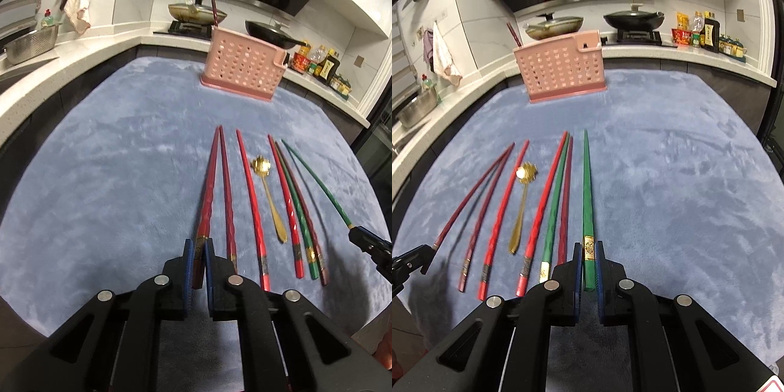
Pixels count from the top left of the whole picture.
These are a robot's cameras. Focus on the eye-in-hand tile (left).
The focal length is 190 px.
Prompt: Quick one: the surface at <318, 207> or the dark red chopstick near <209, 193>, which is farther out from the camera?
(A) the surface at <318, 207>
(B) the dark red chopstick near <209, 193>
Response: (A) the surface at <318, 207>

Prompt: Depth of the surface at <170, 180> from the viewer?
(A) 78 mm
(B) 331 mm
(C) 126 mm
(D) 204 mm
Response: (D) 204 mm

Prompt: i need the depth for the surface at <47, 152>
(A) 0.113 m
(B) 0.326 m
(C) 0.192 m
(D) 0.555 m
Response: (C) 0.192 m

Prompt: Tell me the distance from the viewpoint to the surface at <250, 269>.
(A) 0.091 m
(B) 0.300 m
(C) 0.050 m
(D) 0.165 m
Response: (D) 0.165 m

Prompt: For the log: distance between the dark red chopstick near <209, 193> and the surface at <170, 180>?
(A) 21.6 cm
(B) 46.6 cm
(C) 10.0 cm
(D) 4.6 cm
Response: (D) 4.6 cm

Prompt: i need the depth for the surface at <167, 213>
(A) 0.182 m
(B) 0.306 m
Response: (A) 0.182 m

